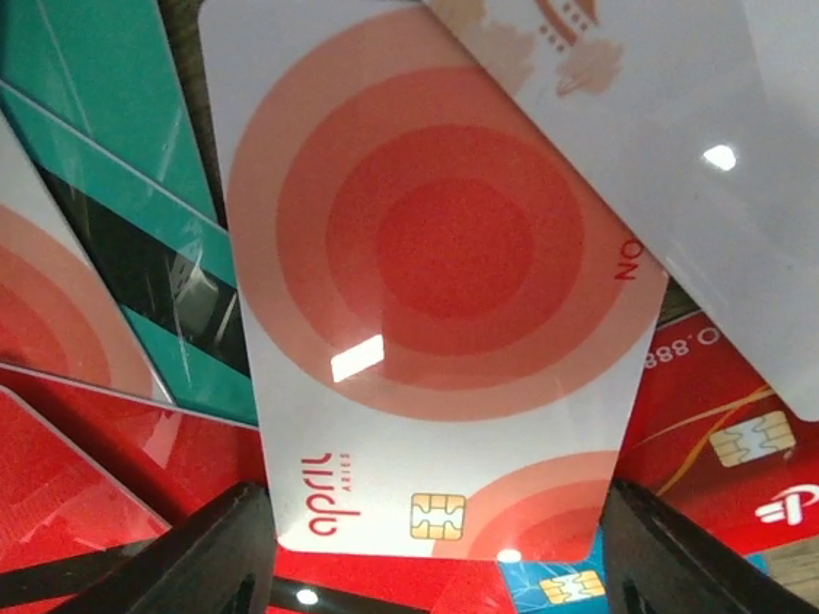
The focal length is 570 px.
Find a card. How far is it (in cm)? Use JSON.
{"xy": [451, 305], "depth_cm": 7.3}
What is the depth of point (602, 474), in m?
0.088
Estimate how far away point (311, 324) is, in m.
0.075
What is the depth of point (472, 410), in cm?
8.2
